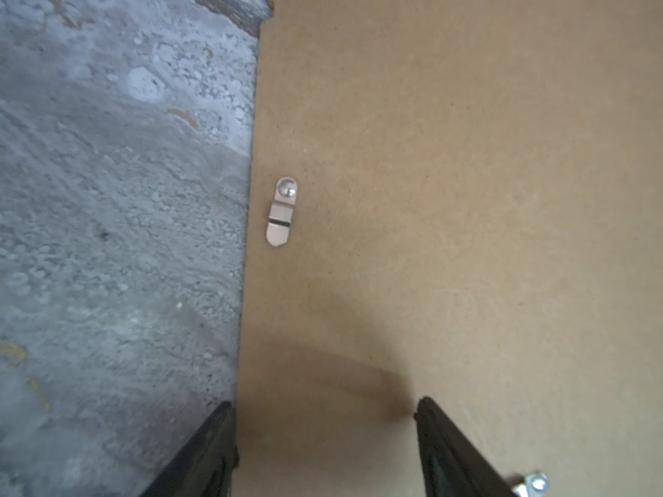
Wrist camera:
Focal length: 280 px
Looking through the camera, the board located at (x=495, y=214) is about 4 in away.
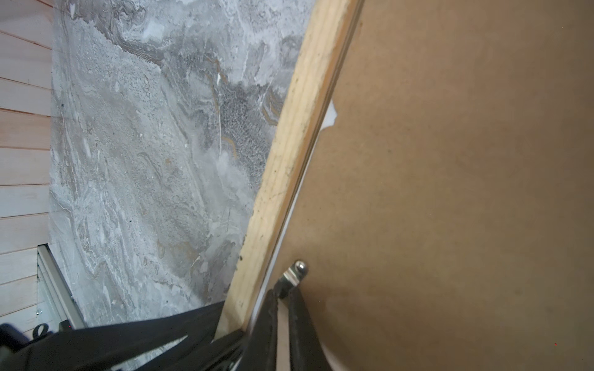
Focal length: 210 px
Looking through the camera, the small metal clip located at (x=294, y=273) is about 4 in away.
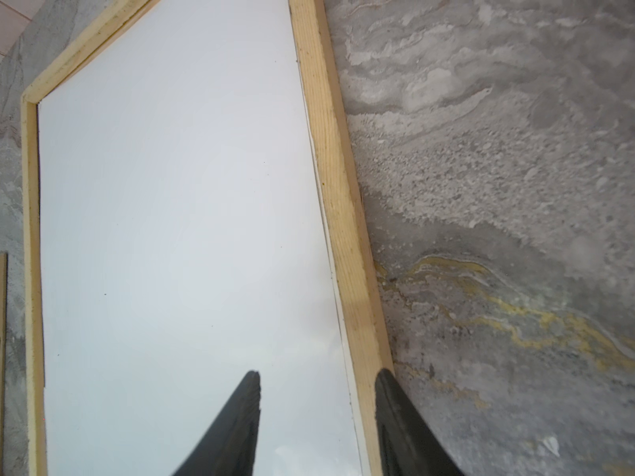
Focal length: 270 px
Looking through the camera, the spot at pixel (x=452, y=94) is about 5 in away.
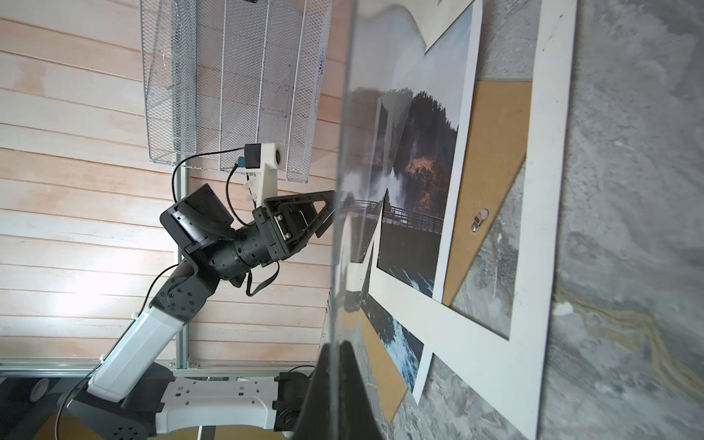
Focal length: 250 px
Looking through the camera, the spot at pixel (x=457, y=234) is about 10 in away.
